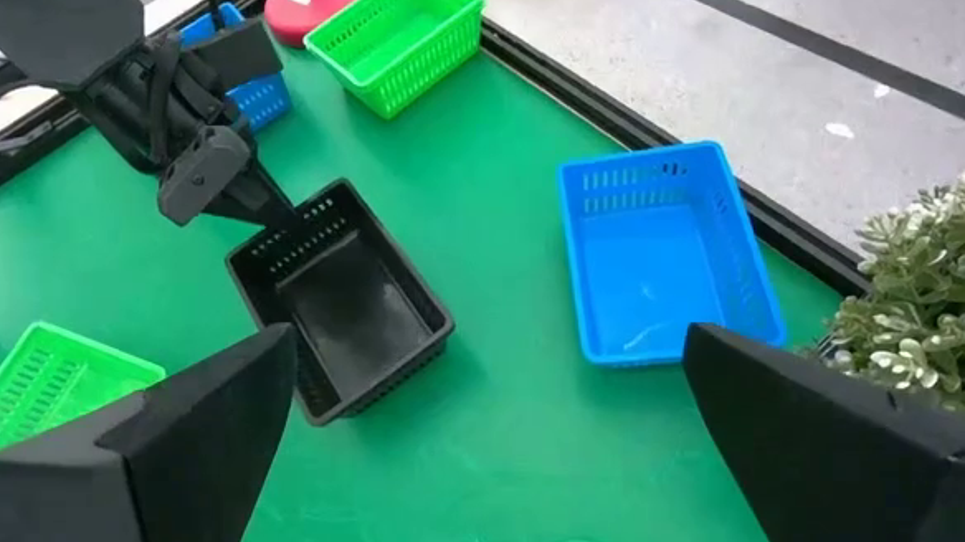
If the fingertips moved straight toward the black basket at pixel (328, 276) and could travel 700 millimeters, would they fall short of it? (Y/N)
N.
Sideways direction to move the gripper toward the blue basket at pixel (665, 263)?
right
